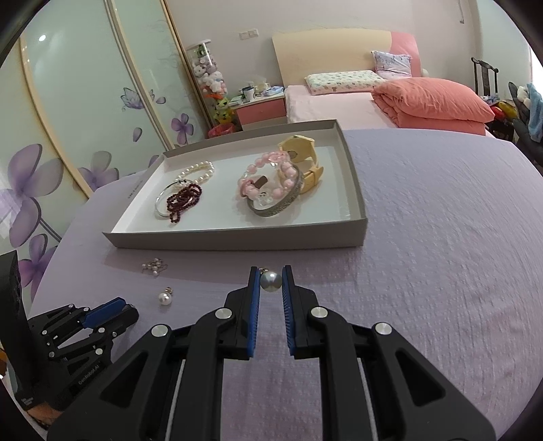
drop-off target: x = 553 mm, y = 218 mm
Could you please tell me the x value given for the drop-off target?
553 mm

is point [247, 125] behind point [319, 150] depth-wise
Yes.

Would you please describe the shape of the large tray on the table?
The tray is rectangular with raised sides.

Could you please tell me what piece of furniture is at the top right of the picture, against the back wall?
A bed

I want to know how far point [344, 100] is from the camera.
121.5 centimeters.

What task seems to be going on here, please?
The gripper seems to be picking up a small piece of jewellery from the table.

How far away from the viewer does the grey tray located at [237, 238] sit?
17.5 centimeters.

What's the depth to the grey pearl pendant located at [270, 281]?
12.3 centimeters.

